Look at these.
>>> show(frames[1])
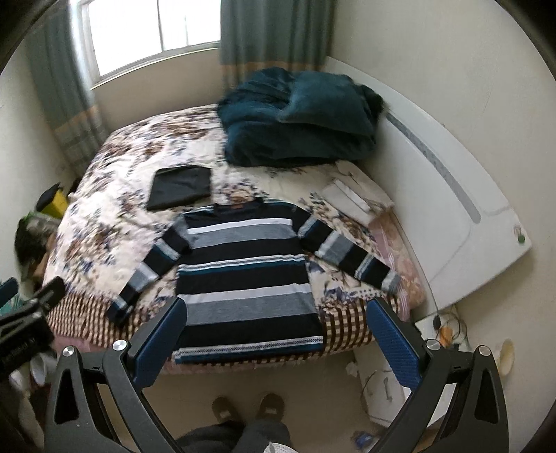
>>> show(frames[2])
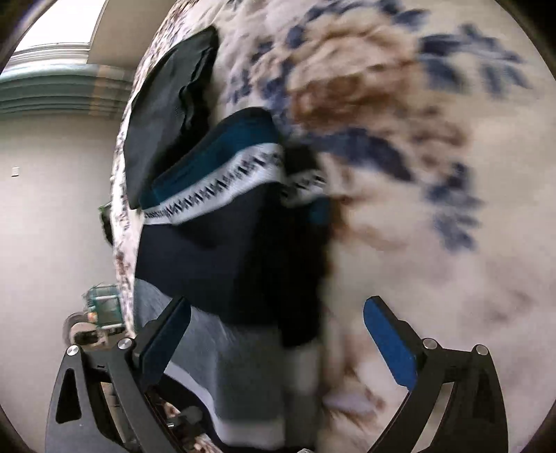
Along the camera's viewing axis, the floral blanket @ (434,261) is 8.5 cm out.
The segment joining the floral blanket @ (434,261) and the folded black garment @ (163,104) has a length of 37.9 cm.
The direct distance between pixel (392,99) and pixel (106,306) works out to 196.4 cm.
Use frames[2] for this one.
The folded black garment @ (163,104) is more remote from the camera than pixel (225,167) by 12.0 cm.
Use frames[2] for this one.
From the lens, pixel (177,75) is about 22.6 cm away.
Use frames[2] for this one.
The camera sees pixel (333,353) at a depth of 12.4 cm.
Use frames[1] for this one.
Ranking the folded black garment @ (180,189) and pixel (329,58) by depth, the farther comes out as pixel (329,58).
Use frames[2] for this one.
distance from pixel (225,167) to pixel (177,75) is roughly 24.5 cm
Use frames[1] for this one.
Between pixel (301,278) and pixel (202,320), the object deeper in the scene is pixel (301,278).
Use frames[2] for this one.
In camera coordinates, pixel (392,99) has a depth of 9.0 cm.
